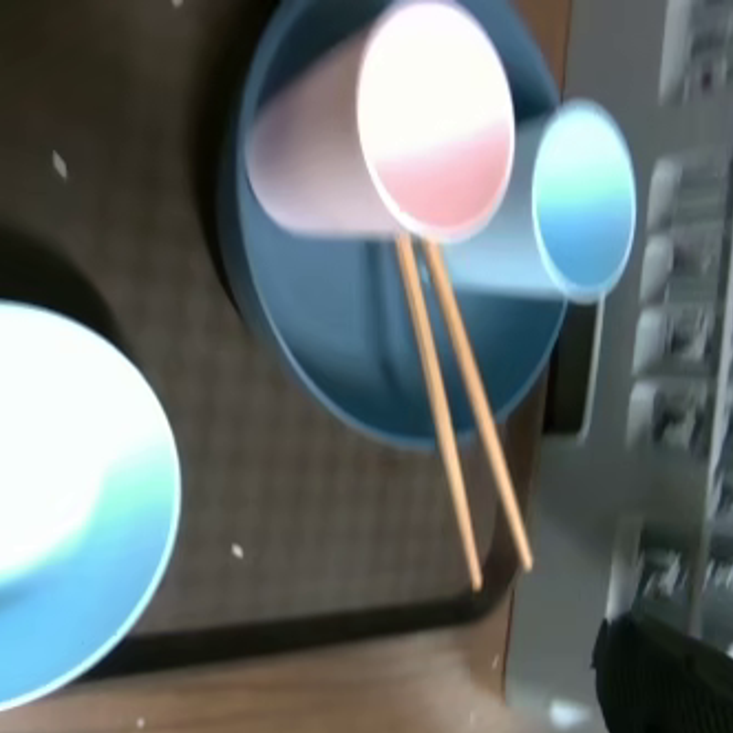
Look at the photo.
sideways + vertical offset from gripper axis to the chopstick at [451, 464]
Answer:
You'd move 7.8 cm right and 8.3 cm down.
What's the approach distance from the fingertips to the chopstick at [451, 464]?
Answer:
About 18.4 cm.
